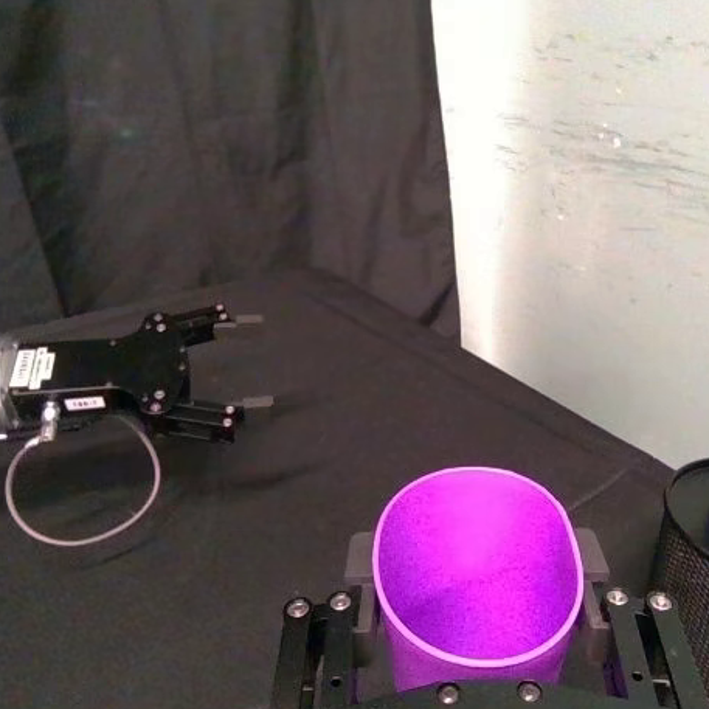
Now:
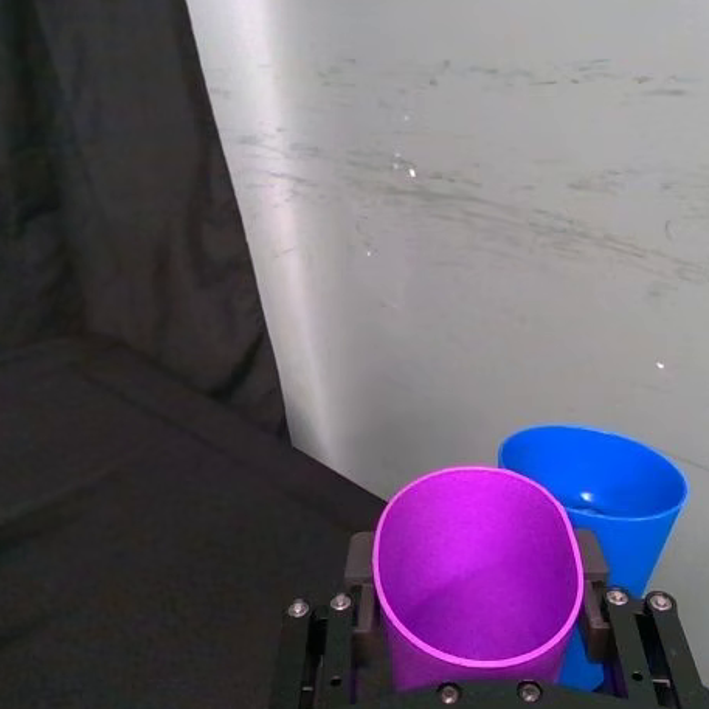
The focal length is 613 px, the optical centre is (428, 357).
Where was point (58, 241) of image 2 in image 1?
[299, 186]
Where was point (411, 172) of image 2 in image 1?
[616, 142]
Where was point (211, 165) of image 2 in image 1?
[430, 128]
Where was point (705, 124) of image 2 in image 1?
out of view
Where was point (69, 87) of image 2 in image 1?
[326, 56]
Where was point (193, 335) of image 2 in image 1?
[393, 279]
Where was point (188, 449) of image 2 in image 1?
[411, 361]
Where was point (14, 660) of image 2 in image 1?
[307, 483]
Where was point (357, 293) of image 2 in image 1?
[543, 255]
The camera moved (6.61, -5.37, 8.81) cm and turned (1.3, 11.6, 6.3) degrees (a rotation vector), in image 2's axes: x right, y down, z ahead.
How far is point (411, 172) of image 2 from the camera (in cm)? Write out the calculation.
In image 1: (616, 142)
Lens distortion: small
Without the rotation = (616, 142) rotated by (-1.3, -11.6, -6.3) degrees = (463, 153)
Shift in x = 463 − 411 = 52 px
Pixels from centre = 463 − 428 = 35 px
Depth = (focal length × move right − pixels from centre × move ahead) ÷ shift = (613 × 6.61 − 35 × 8.81) ÷ 52 = (4051.93 − 308.35) ÷ 52 = 3743.58 ÷ 52 = 72.0 cm
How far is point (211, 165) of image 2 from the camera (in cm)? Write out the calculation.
In image 1: (430, 128)
Lens distortion: small
Without the rotation = (430, 128) rotated by (-1.3, -11.6, -6.3) degrees = (280, 146)
Shift in x = 280 − 211 = 69 px
Pixels from centre = 280 − 428 = -148 px
Depth = (focal length × move right − pixels from centre × move ahead) ÷ shift = (613 × 6.61 − (-148) × 8.81) ÷ 69 = (4051.93 − (-1303.88)) ÷ 69 = 5355.81 ÷ 69 = 77.6 cm
